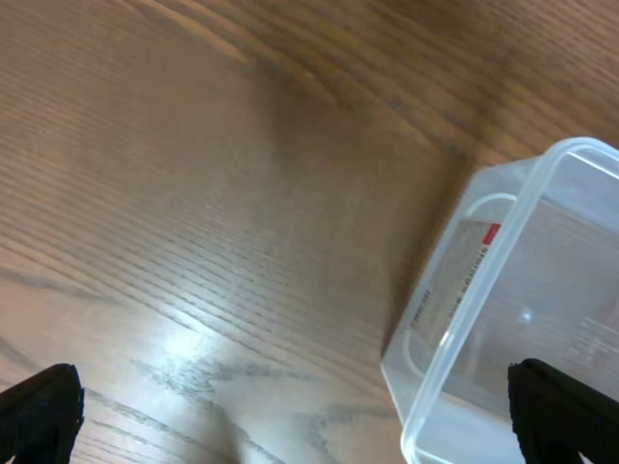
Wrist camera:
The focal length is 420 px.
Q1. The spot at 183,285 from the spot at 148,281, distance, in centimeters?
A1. ~2.3 cm

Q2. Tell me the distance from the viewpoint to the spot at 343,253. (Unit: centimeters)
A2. I'd estimate 29.3 cm.

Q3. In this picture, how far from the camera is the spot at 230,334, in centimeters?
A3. 29.3 cm.

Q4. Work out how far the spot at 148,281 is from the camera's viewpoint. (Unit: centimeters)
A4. Approximately 28.4 cm.

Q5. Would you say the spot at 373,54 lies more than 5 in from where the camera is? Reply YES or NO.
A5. YES

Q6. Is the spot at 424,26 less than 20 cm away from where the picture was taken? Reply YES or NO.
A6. NO

